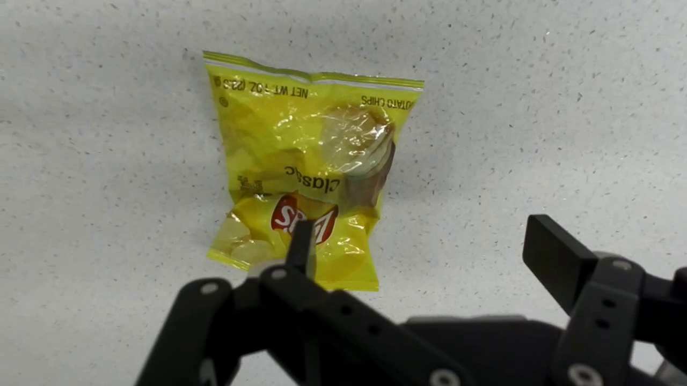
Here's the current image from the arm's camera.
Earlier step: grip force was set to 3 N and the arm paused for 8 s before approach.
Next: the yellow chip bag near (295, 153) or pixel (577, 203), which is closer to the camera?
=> The yellow chip bag near (295, 153), it seems.
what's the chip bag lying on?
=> The chip bag is lying on a speckled white surface.
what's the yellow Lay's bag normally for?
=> It holds a single serving of potato chips to eat as a snack.
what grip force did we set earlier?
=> The grip force was set to 3 N.
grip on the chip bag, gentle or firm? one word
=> Gentle
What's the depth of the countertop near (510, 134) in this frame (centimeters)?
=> Maybe 27.3 cm.
